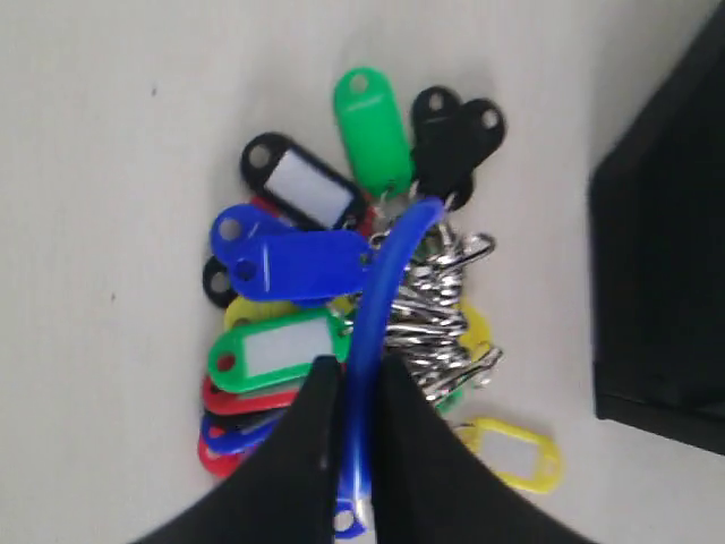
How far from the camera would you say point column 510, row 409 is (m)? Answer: Estimated at 0.224m.
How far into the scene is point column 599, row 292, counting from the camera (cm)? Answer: Looks like 23.3cm.
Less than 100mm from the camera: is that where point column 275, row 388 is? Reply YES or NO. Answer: NO
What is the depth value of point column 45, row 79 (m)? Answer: Depth: 0.176m.
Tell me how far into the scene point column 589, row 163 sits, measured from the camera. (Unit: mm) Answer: Somewhere near 242mm.
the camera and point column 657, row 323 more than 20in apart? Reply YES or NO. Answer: NO
